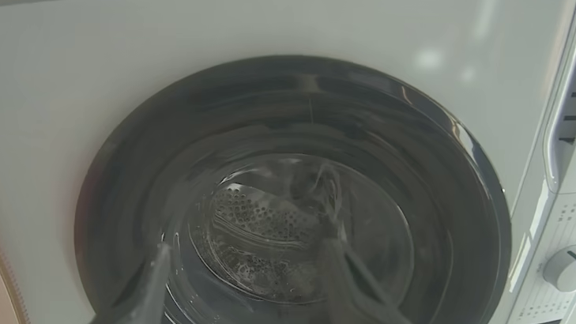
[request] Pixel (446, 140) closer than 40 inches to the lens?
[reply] yes
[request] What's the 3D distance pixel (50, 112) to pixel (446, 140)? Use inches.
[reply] 15.9 inches
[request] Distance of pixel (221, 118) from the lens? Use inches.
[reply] 14.9 inches
